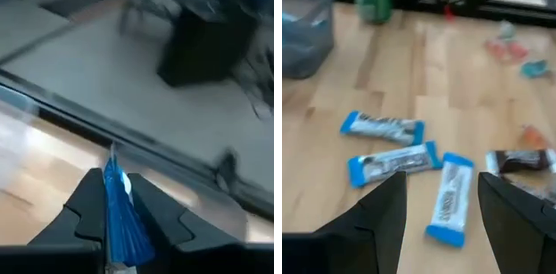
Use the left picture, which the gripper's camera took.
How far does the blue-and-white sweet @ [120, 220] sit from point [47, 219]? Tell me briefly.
Somewhere around 0.24 m.

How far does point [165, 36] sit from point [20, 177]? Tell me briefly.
Somewhere around 2.99 m.

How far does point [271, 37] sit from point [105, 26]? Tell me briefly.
Somewhere around 1.70 m.

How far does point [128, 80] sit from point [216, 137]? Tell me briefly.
Somewhere around 0.76 m.

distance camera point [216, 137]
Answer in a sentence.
It's roughly 2.01 m from the lens.

